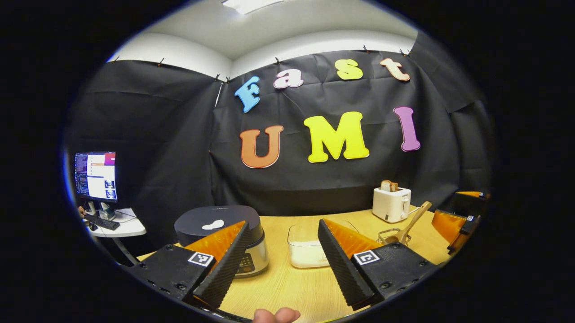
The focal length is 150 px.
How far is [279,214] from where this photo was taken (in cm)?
78.5

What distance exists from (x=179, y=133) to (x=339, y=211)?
116.8 centimetres

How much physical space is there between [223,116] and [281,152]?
60.6 centimetres

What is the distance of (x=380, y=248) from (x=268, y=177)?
76.0 cm

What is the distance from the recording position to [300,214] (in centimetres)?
75.4

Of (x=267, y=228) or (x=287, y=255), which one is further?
(x=267, y=228)

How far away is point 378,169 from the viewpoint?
605 millimetres

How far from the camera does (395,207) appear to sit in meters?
0.415

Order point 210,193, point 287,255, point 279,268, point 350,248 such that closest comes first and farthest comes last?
1. point 350,248
2. point 279,268
3. point 287,255
4. point 210,193

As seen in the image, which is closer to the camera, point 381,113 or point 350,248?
point 350,248

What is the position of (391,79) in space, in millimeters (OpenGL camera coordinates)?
(630, 568, -538)

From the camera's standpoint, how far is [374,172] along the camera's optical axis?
2.010 feet

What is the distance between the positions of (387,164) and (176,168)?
1.250 meters

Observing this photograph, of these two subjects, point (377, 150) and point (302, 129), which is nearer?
point (377, 150)

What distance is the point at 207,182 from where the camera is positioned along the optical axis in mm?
912

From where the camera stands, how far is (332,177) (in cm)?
69.5

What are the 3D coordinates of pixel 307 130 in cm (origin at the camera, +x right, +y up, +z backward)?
(11.7, 20.2, -75.6)

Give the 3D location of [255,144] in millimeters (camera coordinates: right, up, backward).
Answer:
(-193, 135, -889)

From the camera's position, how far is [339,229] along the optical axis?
11.6 centimetres

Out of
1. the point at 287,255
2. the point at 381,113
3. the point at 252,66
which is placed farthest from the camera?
the point at 252,66

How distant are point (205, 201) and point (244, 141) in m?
0.563

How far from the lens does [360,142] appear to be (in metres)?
0.638

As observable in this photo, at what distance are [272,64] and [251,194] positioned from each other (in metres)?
1.123
